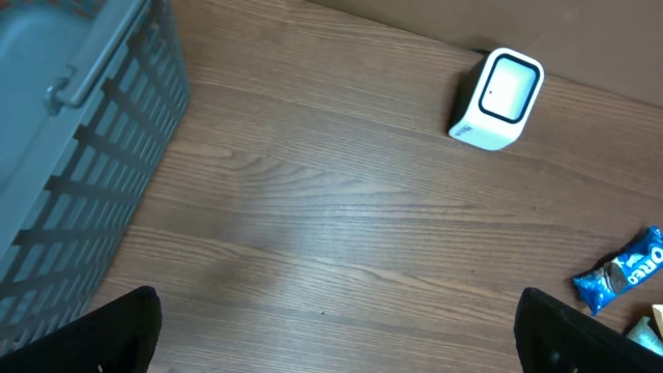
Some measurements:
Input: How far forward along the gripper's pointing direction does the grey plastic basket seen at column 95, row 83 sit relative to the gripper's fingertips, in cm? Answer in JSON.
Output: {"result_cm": 12.2}
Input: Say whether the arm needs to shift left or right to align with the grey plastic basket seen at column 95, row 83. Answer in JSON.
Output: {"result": "left"}
